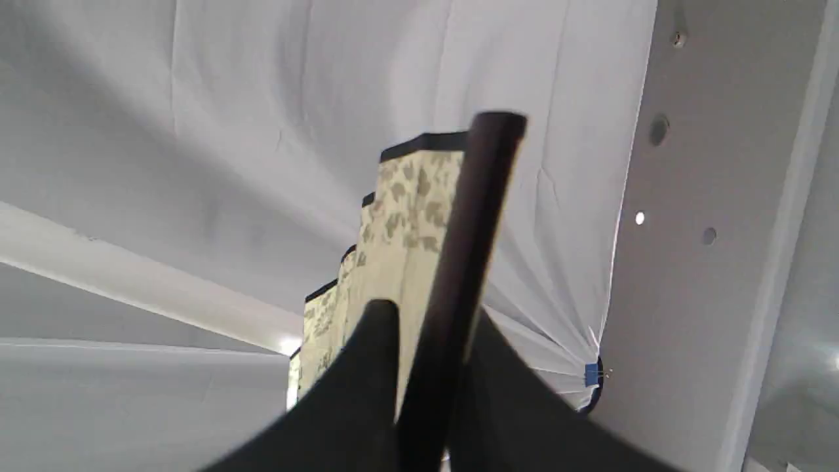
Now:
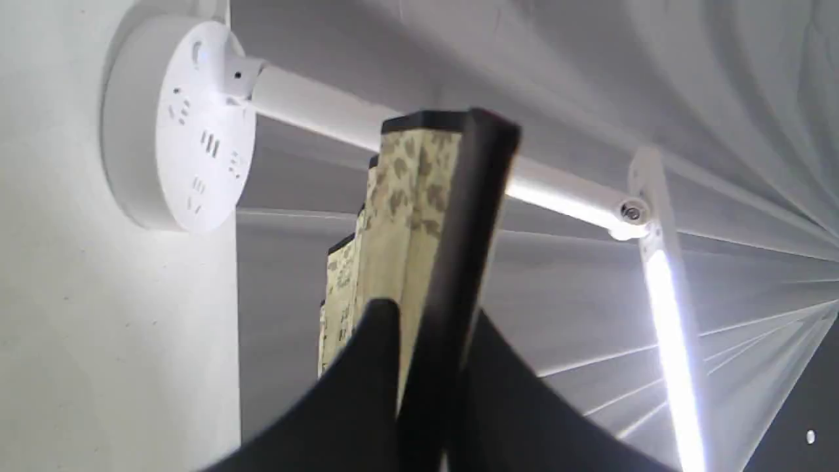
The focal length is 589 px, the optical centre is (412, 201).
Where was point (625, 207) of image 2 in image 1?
hidden
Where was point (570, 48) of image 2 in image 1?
[345, 175]
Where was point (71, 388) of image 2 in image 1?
out of view
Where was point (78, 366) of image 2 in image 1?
out of view
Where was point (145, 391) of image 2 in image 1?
out of view
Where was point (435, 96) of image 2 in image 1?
[208, 211]
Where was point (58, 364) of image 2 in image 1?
out of view
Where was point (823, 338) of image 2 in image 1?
hidden
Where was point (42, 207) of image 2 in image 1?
out of view
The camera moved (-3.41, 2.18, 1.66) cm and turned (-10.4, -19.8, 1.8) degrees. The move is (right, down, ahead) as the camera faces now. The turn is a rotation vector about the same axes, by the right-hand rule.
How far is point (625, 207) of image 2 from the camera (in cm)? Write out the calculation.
In image 1: hidden, so can't triangulate
Depth: about 36.3 cm
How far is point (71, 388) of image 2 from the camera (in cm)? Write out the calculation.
In image 1: out of view, so can't triangulate
Depth: about 32.9 cm
